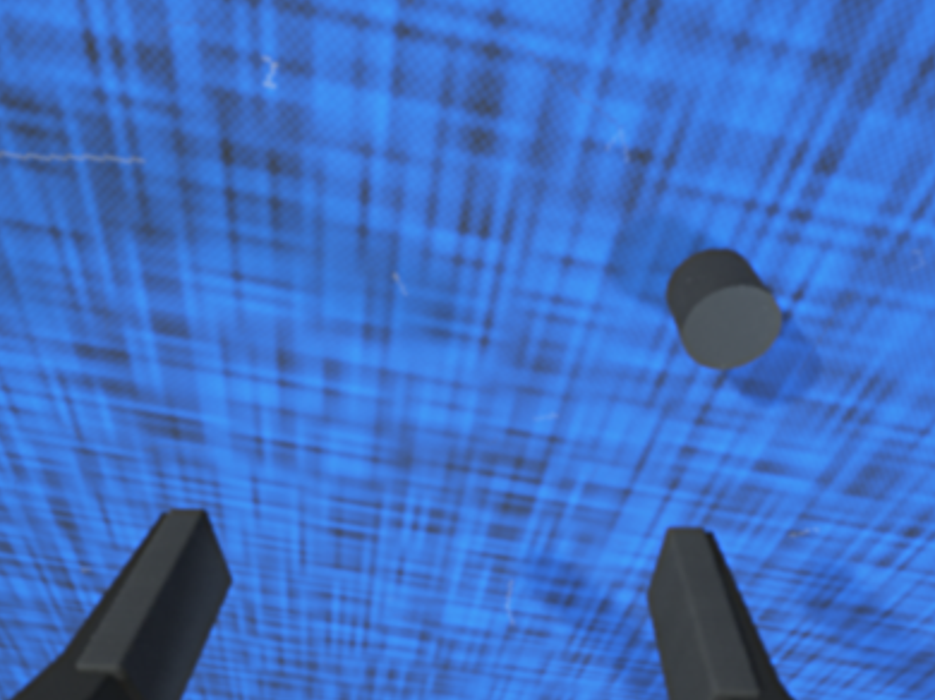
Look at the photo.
Along the approach direction, how far is the cap past the fingertips?
(A) 0.02 m (B) 0.04 m (C) 0.07 m (D) 0.14 m
B
What is the separation between the fingertips and the point at <104, 41>?
(A) 0.11 m (B) 0.07 m
A
What's the sideways correction so the jaws line up with the cap?
(A) right: 0.05 m (B) left: 0.05 m
A
